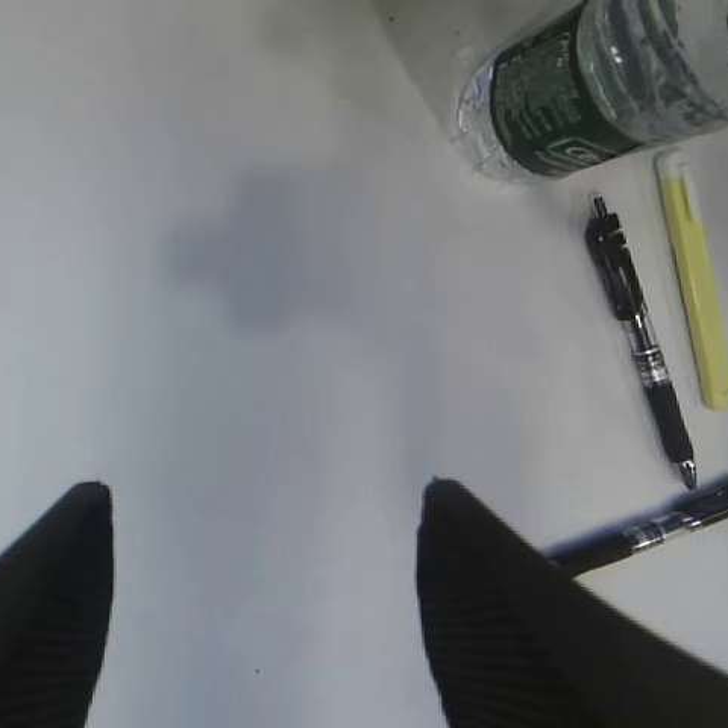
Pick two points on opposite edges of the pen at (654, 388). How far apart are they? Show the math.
Actual span ≈ 14.4 cm
Edge pixels: (593, 202), (688, 489)
Apparent span = √((688 - 593)² + (489 - 202)²) = 302 px
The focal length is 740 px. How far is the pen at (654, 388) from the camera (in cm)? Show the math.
Depth = focal length · actual span / apparent span = 740 · 14.4 / 302 = 35.3 cm
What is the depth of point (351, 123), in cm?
31.4
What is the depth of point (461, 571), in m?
0.10
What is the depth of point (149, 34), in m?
0.29
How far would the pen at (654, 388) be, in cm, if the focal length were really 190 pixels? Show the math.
Depth = focal length · actual span / apparent span = 190 · 14.4 / 302 = 9.1 cm
